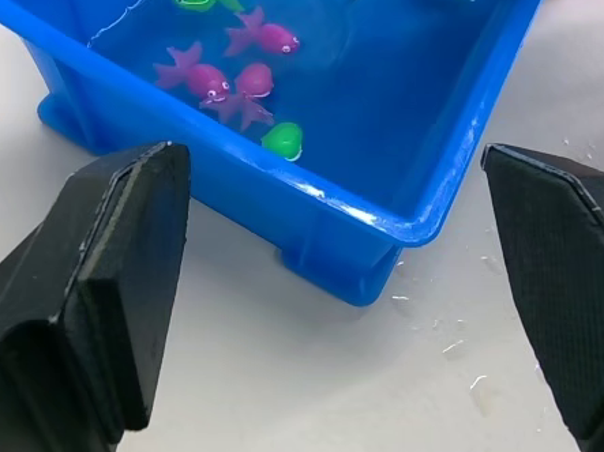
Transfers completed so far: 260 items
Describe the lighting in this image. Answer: bright and fairly even
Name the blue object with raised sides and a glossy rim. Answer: a blue plastic bin
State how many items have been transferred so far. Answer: So far, 260 items have been transferred.
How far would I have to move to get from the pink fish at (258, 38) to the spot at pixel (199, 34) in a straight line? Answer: 3.1 centimetres
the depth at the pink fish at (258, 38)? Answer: 28.5 centimetres
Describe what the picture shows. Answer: A blue plastic bin holding pink and green toy fish sits on a pale, wet surface between two black gripper fingers.
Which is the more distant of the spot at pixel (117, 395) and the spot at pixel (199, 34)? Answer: The spot at pixel (199, 34)
